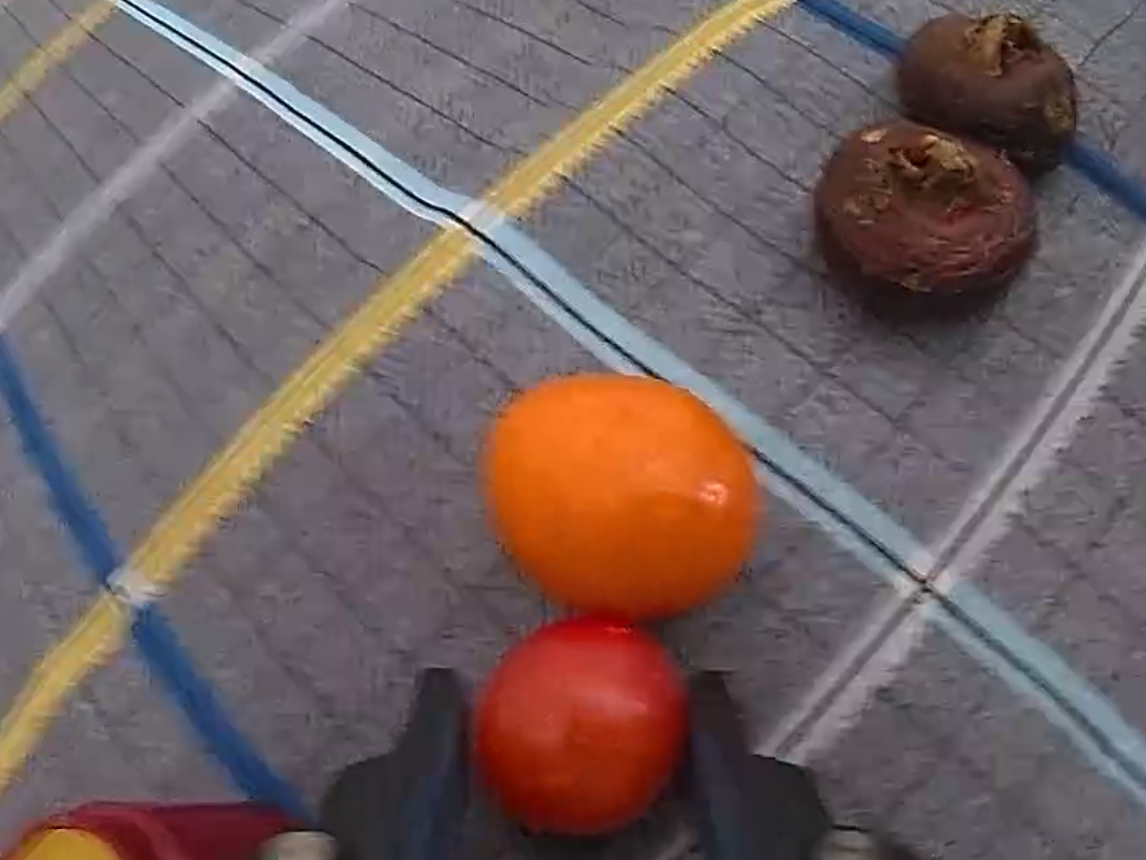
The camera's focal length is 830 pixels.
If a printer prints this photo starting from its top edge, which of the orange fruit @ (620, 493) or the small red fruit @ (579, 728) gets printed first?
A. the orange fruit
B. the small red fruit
A
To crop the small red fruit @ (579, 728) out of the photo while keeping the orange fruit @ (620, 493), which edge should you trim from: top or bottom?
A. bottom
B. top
A
